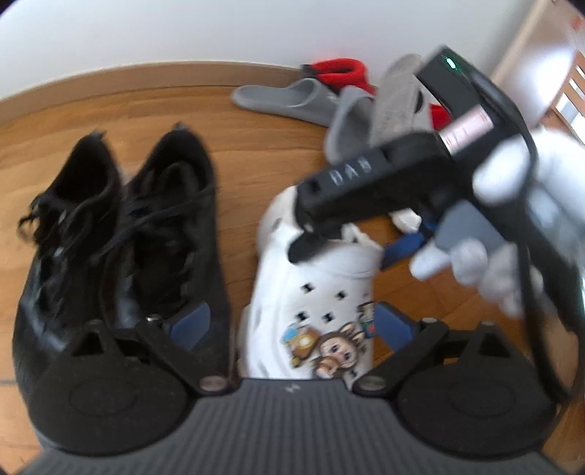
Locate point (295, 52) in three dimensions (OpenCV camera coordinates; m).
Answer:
(0.002, -0.449, 0.532)

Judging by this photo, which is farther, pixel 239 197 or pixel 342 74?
pixel 342 74

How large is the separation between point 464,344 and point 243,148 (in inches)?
14.97

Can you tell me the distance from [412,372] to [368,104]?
0.56m

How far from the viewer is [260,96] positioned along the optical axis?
494 millimetres

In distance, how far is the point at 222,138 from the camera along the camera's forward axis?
38.7 cm

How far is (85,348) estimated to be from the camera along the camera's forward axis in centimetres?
6.6

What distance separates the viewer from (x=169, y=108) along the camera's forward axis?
0.40 m

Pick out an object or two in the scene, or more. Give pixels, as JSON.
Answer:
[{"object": "white clog", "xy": [311, 292]}, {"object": "black sneakers", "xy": [121, 227]}]

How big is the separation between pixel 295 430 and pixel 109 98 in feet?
1.90

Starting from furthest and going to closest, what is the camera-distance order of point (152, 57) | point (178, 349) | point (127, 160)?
point (152, 57), point (127, 160), point (178, 349)

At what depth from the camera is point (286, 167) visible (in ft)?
1.28

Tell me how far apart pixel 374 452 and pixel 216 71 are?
64.4cm

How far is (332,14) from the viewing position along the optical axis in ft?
1.53

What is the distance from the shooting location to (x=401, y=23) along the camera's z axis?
522mm

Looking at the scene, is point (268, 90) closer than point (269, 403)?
No

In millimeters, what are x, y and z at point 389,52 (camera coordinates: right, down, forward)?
(271, -540, 600)

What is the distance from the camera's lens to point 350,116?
483mm
